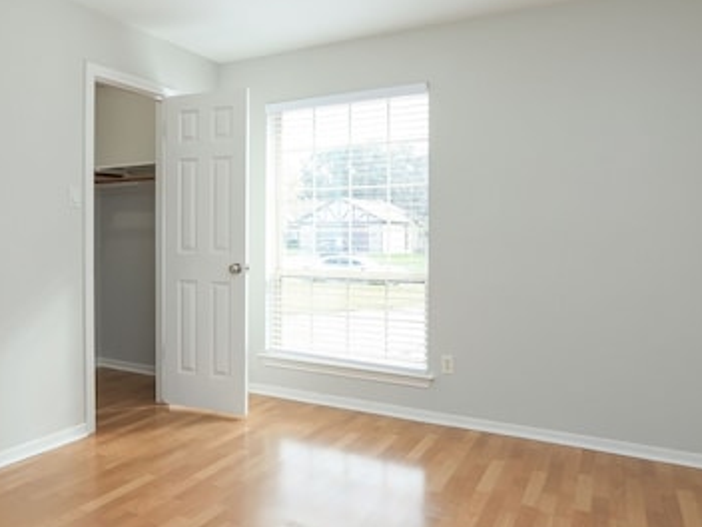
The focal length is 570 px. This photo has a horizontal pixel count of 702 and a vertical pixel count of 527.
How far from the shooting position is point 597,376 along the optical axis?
3428 mm

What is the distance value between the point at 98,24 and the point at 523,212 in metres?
2.82

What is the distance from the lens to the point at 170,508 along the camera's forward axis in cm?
250

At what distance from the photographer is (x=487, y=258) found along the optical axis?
3.66 m

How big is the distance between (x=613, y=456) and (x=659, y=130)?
1.79 metres

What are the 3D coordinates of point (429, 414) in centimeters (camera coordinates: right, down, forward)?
(49, 97, 385)

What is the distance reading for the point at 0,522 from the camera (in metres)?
2.31

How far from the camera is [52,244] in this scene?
3.11 meters

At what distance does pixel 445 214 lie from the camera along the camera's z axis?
375 centimetres

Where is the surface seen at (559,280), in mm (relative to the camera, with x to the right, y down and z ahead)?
(1198, 92, 3494)

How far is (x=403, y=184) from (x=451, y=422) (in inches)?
61.8

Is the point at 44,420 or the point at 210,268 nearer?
the point at 44,420

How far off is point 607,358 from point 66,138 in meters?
3.32

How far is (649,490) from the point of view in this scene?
2931 millimetres

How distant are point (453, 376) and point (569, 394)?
67 centimetres

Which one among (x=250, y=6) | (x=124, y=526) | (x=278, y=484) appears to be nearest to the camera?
(x=124, y=526)

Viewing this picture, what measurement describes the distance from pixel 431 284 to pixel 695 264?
1420 mm

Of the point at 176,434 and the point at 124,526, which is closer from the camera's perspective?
the point at 124,526

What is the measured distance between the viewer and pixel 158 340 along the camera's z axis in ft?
13.3

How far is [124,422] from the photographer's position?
11.9ft

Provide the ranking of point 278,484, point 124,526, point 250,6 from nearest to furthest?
point 124,526, point 278,484, point 250,6

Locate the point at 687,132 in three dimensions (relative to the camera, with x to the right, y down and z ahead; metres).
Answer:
(1.76, -0.70, 3.20)

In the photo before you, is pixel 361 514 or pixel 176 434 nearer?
pixel 361 514
